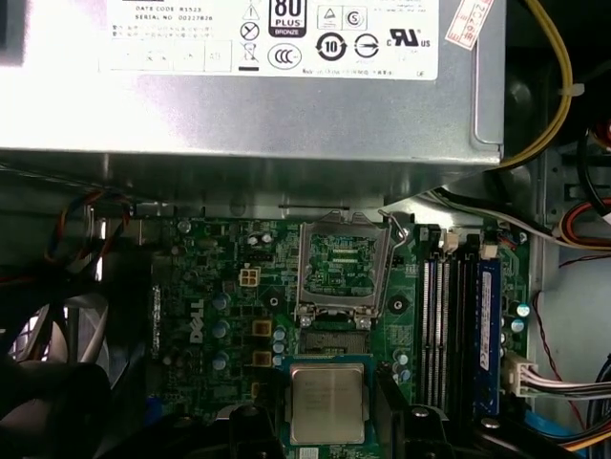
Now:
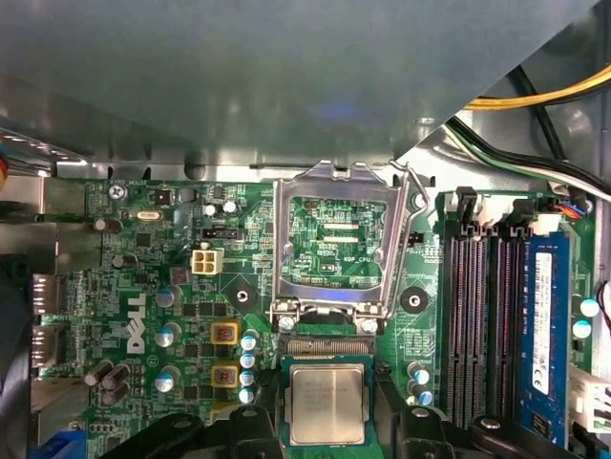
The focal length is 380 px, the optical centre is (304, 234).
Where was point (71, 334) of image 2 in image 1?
[150, 328]
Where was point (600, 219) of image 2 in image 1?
[535, 245]
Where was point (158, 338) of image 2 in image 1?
[215, 331]
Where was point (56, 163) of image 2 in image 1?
[136, 204]
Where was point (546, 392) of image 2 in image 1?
[487, 369]
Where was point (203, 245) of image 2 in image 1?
[246, 264]
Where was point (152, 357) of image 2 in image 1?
[207, 345]
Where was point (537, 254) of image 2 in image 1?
[483, 273]
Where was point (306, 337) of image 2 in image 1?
[320, 331]
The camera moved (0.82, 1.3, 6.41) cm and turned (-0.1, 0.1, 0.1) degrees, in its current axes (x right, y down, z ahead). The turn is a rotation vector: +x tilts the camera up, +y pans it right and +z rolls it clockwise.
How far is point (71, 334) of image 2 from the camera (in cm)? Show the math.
In image 1: (150, 328)
Lens distortion: small
With the camera's turn undone = (150, 328) rotated by (0.1, -0.1, -0.1) degrees = (149, 328)
Disparity in x = 149 - 71 = 78 px
Pixels from centre = 149 - 304 = -155 px
Depth = (focal length · move right - pixels from centre · move ahead) / disparity = (380 · 0.82 - (-155) · 6.41) / 78 = (311.6 - (-993.55)) / 78 = 1305.15 / 78 = 16.7 cm
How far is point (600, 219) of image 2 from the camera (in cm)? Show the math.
In image 1: (535, 245)
Lens distortion: small
With the camera's turn undone = (535, 245) rotated by (0.1, -0.1, -0.1) degrees = (534, 244)
Disparity in x = 534 - 600 = -66 px
Pixels from centre = 534 - 304 = 230 px
Depth = (focal length · move right - pixels from centre · move ahead) / disparity = (380 · 0.82 - 230 · 6.41) / (-66) = (311.6 - 1474.3) / (-66) = -1162.7 / (-66) = 17.6 cm
